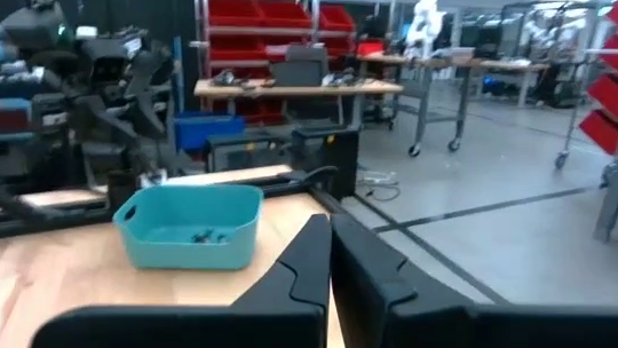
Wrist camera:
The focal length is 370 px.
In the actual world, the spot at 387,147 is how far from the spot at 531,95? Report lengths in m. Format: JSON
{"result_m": 3.10}
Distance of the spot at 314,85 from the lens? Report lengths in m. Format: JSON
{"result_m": 3.40}
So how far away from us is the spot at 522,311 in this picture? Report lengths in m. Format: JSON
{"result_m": 0.04}
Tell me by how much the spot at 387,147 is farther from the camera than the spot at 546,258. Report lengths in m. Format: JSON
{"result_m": 2.17}
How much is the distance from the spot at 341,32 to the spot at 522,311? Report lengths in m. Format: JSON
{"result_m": 4.76}
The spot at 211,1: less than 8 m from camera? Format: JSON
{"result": true}
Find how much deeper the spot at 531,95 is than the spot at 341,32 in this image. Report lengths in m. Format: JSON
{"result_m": 1.46}
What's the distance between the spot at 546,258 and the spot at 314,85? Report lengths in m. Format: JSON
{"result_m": 2.21}
